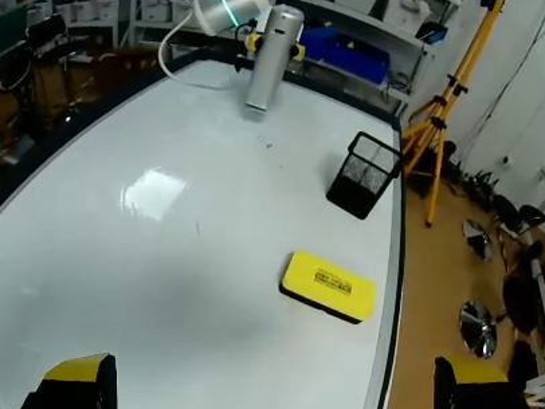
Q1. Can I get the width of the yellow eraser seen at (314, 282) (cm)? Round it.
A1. around 5 cm

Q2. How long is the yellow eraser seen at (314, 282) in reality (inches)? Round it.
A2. around 4 in

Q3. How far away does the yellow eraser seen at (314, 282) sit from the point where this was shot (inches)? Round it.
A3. around 12 in

